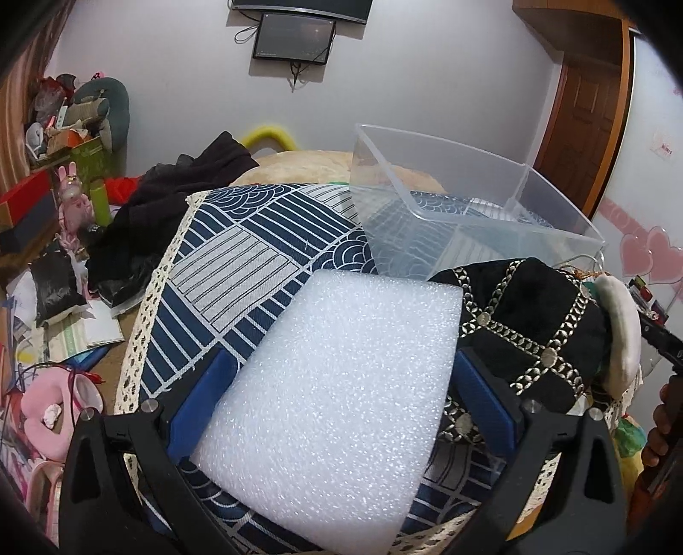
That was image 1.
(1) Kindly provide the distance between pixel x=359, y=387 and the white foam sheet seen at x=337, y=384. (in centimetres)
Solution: ~0.8 centimeters
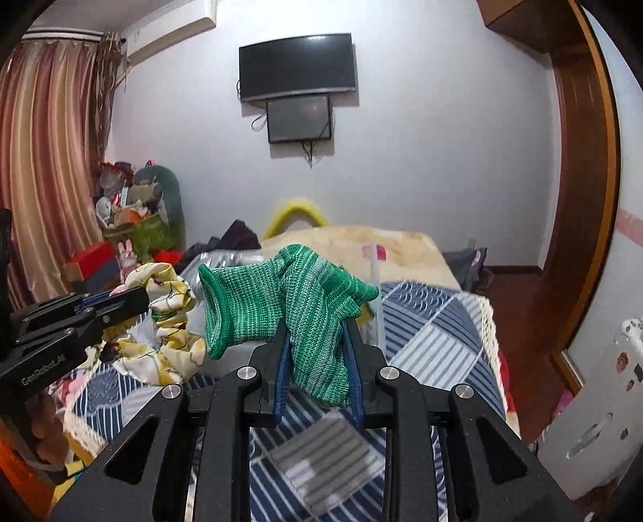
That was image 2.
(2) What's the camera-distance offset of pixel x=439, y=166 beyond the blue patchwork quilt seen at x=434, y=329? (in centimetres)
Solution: ~114.8 centimeters
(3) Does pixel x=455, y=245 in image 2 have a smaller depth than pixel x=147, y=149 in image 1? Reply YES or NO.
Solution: NO
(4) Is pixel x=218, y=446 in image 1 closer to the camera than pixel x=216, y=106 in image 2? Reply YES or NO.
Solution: YES
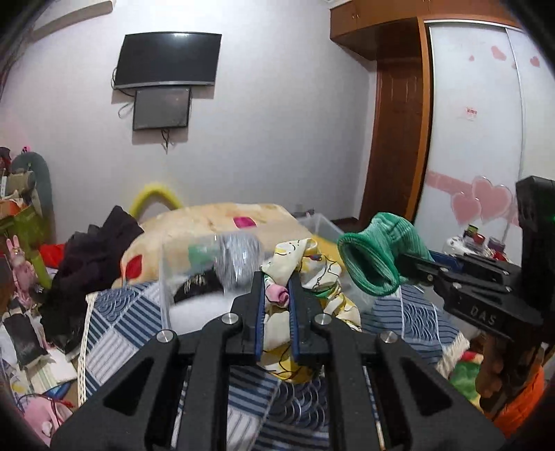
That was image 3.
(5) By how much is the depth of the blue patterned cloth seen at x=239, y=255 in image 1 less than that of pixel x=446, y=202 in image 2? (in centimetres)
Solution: 133.0 centimeters
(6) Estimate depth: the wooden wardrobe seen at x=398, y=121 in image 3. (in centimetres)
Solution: ~173.7 centimeters
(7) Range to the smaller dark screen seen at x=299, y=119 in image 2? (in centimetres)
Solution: ~131.8 centimeters
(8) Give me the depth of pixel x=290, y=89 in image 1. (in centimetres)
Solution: ~117.0 centimeters
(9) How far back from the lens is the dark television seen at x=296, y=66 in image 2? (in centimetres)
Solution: ~116.1 centimeters
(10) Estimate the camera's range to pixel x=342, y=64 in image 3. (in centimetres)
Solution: ~165.5 centimeters
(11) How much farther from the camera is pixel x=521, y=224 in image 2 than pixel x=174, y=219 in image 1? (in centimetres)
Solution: 93.8 centimeters
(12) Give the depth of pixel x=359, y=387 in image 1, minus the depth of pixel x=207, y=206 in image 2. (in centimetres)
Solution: -162.1 centimeters
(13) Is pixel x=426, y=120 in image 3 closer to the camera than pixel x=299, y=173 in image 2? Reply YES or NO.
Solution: YES
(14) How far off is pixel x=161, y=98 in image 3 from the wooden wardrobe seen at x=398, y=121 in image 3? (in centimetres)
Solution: ~211.7 centimeters
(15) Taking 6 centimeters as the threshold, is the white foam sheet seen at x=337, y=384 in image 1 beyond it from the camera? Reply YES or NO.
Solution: YES
